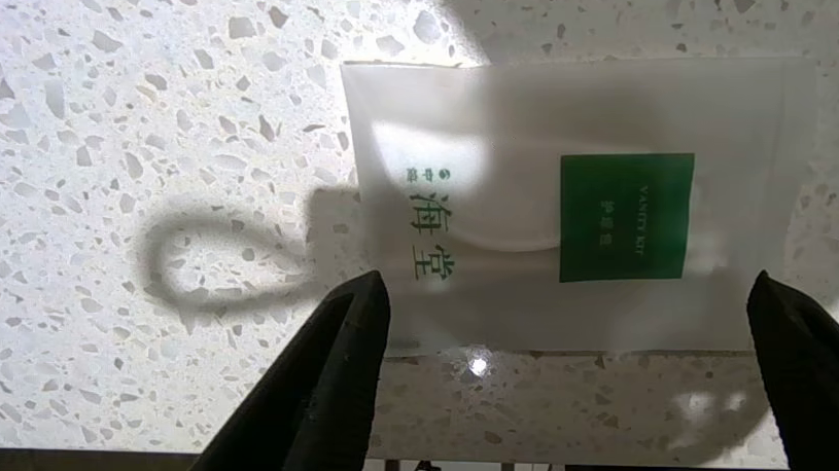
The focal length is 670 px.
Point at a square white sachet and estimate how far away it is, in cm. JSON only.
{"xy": [577, 206], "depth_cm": 14.9}
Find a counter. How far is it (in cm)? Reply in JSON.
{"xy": [64, 159], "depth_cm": 14.7}
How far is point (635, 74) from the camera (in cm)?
13.8
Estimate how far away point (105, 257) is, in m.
0.159
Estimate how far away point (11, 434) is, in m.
0.183
